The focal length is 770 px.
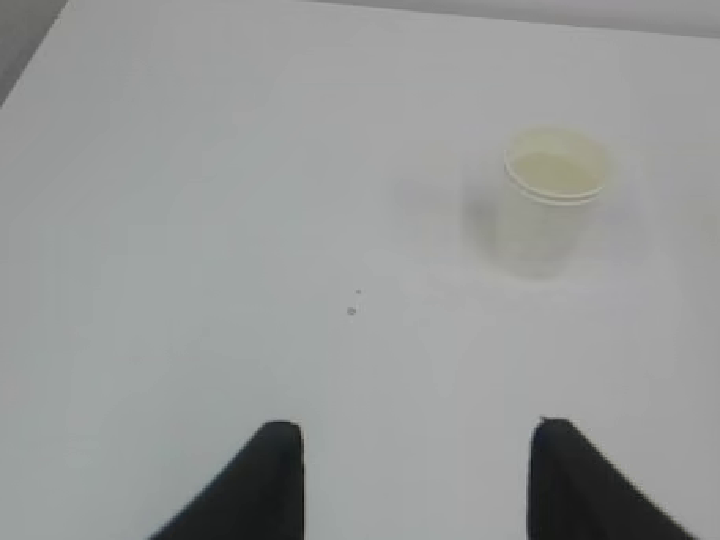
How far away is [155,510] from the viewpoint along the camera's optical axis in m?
0.406

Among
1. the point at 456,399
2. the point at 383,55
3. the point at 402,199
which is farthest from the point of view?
the point at 383,55

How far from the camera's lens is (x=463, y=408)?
45.1 centimetres

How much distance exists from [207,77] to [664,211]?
383 millimetres

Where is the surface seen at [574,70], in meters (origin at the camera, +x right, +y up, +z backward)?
(0.192, 0.179, -0.687)

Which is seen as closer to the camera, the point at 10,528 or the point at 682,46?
the point at 10,528

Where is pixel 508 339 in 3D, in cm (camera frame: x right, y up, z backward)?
(9.4, -4.4, -48.5)

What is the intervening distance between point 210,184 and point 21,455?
22.8 centimetres

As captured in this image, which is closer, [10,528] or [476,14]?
[10,528]

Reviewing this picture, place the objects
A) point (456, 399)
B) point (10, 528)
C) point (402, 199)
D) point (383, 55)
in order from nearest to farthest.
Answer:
point (10, 528)
point (456, 399)
point (402, 199)
point (383, 55)

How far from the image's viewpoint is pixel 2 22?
0.789 meters

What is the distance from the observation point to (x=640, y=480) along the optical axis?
423mm

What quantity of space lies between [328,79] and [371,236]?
0.187 metres

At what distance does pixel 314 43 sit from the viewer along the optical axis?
697mm

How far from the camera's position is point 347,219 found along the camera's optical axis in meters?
0.552

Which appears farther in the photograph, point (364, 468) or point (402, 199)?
point (402, 199)

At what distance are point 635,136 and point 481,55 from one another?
159 mm

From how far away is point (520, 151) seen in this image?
19.98 inches

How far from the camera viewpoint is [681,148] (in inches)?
24.42

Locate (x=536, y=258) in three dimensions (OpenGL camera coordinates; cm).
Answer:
(11.8, 0.7, -51.2)

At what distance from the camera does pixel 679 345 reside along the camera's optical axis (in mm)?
488

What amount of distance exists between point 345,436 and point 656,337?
212 mm

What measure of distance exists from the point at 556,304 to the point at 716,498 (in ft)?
0.494
